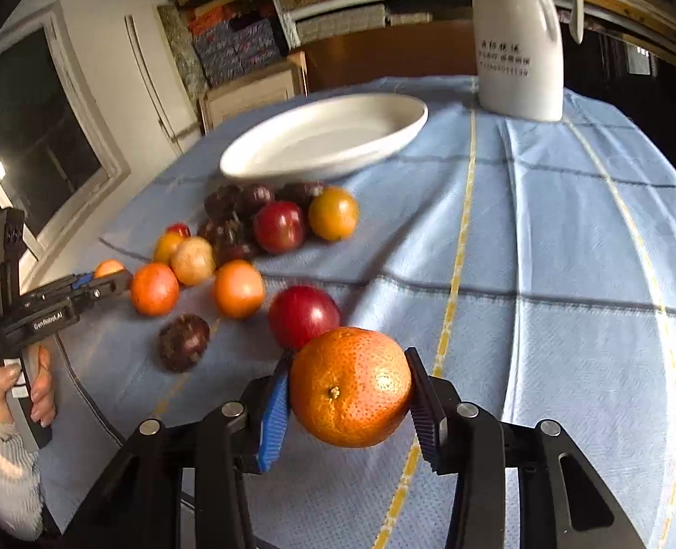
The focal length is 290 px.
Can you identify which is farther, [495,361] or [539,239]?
[539,239]

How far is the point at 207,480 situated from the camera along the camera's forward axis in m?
0.05

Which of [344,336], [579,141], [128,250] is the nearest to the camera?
[344,336]

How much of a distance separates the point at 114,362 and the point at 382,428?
24.7cm

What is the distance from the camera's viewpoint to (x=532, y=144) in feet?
0.83

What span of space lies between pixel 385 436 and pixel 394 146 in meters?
0.24

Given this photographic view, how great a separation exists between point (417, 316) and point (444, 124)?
0.29 metres

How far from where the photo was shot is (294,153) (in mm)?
351

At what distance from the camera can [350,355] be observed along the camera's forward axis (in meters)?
0.10

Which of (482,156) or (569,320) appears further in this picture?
(482,156)

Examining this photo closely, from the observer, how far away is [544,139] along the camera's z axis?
0.26 m

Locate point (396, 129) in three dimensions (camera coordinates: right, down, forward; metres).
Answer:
(0.071, -0.180, 0.323)

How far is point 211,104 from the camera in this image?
48.57 inches

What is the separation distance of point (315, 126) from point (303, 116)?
0.03m

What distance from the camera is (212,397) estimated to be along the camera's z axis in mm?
154

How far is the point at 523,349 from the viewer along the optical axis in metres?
0.12

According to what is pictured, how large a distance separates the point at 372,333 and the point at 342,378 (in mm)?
24

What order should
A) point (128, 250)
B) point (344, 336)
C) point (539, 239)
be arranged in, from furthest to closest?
point (128, 250) > point (539, 239) > point (344, 336)

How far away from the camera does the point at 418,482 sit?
0.324 feet

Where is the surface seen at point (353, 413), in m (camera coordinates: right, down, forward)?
(0.005, 0.044, 0.085)

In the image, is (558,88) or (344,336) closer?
(344,336)

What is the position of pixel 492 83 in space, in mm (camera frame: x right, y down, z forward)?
(217, -278, 304)
